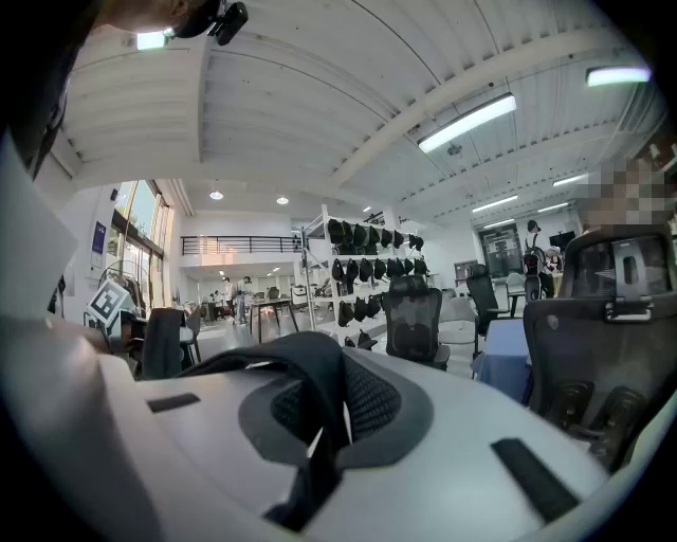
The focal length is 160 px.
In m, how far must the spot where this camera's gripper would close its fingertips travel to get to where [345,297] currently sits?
1.541

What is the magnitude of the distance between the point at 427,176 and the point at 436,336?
9.693 feet

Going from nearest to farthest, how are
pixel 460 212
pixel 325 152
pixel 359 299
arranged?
pixel 359 299, pixel 325 152, pixel 460 212

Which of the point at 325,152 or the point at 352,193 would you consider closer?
the point at 325,152

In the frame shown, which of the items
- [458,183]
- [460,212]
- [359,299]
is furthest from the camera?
[460,212]

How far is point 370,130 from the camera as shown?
1.593 meters

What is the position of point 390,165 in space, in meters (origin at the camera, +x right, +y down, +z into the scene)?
(0.815, -1.759, 2.313)

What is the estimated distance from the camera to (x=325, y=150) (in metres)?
1.891

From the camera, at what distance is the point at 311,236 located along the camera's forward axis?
2.213 metres

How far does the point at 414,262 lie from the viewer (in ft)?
8.265

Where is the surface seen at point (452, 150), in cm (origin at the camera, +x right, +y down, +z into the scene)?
(134.5, -147.0, 143.7)

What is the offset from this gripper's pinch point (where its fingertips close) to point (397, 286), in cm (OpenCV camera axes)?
(50.3, 8.2, 127.8)

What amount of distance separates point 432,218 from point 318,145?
4378 millimetres

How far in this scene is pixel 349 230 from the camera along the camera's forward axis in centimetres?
170.1

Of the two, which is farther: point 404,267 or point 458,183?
point 458,183

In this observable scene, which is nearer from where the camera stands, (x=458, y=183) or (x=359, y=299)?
(x=359, y=299)

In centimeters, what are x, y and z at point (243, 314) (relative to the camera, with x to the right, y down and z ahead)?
(-291.6, 129.9, 422.7)

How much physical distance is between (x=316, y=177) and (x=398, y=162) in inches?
53.21

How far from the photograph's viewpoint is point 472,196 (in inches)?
133.07

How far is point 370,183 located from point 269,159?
1.843 metres

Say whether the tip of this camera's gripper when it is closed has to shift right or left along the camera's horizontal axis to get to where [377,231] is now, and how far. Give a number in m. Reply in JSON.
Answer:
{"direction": "right", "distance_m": 0.466}

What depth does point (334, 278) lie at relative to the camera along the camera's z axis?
1560 mm

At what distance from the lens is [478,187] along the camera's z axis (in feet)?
9.545

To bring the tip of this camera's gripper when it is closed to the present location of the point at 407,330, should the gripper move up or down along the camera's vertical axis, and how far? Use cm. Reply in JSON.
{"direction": "down", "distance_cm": 46.3}

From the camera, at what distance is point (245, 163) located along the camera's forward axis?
1.733 m

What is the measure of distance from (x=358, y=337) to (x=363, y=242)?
1.092 m

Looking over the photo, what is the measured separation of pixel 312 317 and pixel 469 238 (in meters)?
5.527
